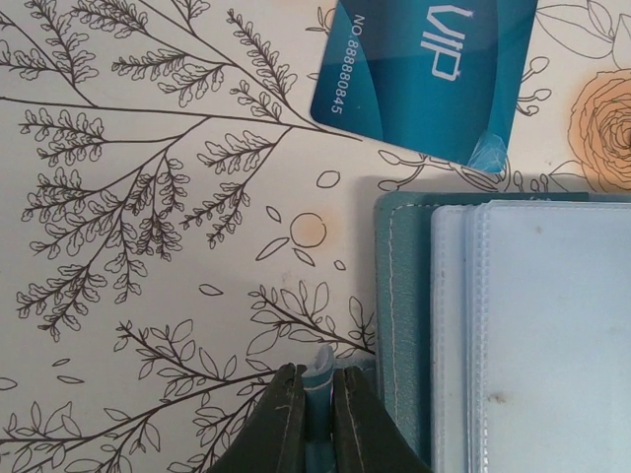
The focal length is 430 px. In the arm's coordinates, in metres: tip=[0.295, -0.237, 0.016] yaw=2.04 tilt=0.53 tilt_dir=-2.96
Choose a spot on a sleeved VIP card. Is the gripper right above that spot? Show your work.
Sleeved VIP card: at (423, 66)
Where the gripper would land: (321, 389)
Error right in the picture ≈ 0.030 m
Error up in the picture ≈ 0.079 m
Picture right, in the arm's axes = (cos(yaw), sin(yaw)) = (cos(2.04), sin(2.04)) = (-0.452, 0.892)
Picture up, in the arm's axes = (-sin(yaw), cos(yaw)) = (-0.892, -0.452)
Move = error right × picture right + error up × picture up = 0.030 × (-0.452, 0.892) + 0.079 × (-0.892, -0.452) = (-0.084, -0.009) m
Goal = tip + move = (0.295, -0.237) + (-0.084, -0.009) = (0.211, -0.246) m
Distance to move = √((-0.084)² + (-0.009)²) = 0.084 m
Lined up (within 0.02 m)? 0.084 ≥ 0.02, so no
